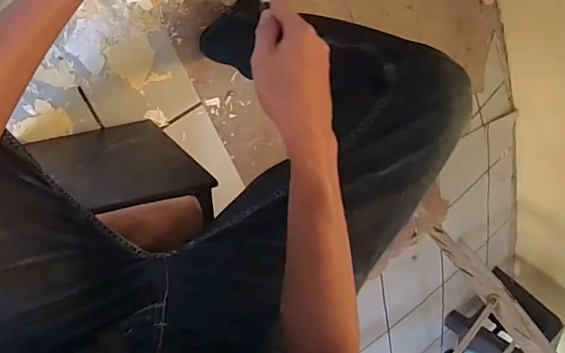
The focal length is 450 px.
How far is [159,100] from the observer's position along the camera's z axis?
0.86 meters

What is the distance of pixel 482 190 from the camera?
5.098 ft

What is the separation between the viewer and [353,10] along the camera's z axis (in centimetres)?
102.2

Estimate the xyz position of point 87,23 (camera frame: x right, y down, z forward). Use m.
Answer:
(-0.351, -0.275, 0.734)

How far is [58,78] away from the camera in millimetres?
746

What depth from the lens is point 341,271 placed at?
40.2 centimetres

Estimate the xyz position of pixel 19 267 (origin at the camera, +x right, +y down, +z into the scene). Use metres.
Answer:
(-0.222, 0.089, 0.344)

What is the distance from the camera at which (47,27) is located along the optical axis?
261mm

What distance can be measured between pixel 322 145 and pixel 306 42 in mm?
87

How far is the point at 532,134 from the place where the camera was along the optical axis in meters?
1.45

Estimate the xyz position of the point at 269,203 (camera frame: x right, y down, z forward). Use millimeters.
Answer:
(-14, 30, 513)

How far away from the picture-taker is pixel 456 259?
3.516 ft

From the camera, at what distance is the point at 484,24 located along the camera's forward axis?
4.217ft
